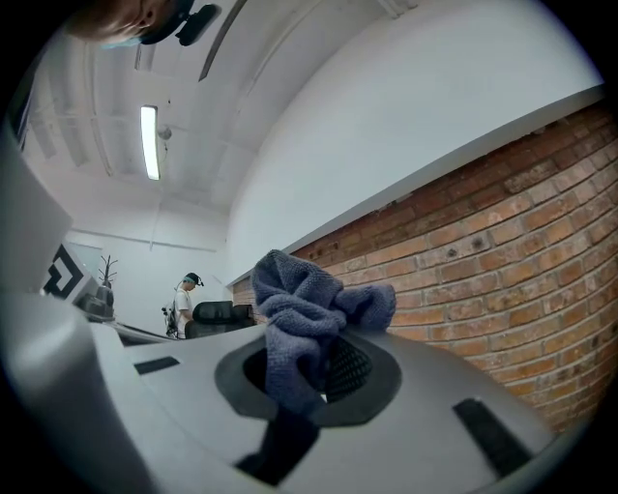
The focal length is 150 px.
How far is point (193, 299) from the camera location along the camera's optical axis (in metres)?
2.170

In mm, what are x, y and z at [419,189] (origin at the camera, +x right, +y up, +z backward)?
(397, 206, -432)

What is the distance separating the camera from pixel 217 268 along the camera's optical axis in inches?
103.65

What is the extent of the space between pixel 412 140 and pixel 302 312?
21.34 inches

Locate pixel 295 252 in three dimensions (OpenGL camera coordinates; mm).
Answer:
(-94, -41, -1010)

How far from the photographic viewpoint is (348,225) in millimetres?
676

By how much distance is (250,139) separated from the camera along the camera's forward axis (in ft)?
5.571

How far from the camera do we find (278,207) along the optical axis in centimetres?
98.0

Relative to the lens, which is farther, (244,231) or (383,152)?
(244,231)

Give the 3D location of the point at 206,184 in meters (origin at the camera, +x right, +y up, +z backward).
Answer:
(-1.908, 1.163, -2.279)

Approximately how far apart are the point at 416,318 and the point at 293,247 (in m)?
0.675

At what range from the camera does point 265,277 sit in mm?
96

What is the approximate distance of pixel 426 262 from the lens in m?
0.398

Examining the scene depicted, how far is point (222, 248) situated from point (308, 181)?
2.794 metres

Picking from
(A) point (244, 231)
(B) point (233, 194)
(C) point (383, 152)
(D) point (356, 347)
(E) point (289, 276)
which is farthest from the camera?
(B) point (233, 194)

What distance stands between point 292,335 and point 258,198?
1.502 metres

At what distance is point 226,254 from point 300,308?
2945mm

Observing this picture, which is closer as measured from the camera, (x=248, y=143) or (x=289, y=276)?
(x=289, y=276)

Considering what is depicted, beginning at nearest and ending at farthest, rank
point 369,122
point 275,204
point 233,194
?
point 369,122, point 275,204, point 233,194

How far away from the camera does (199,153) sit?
1690 mm

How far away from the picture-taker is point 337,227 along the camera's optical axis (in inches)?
25.77

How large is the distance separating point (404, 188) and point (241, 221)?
1.920m

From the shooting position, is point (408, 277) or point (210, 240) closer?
point (408, 277)
